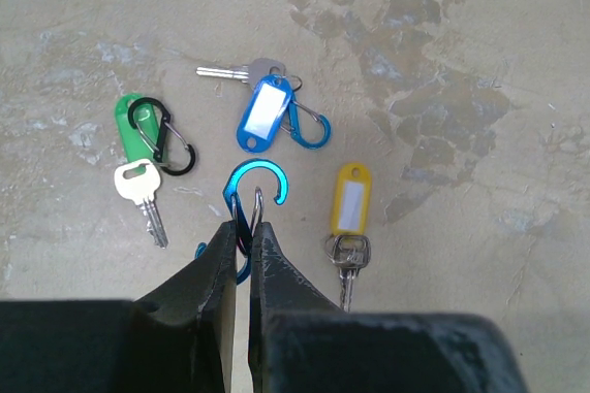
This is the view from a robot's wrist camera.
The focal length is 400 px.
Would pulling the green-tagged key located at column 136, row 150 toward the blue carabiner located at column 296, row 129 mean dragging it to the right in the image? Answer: yes
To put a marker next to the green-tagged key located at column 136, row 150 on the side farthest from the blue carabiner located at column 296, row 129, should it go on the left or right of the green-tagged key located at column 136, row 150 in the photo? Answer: left
